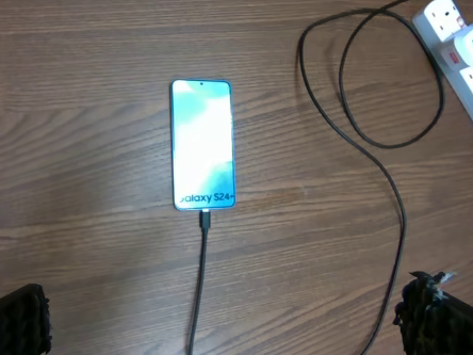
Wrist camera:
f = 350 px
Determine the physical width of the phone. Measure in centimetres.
About 7.4 cm.
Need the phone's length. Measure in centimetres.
About 15.6 cm.
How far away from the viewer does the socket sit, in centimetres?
About 50.1 cm.
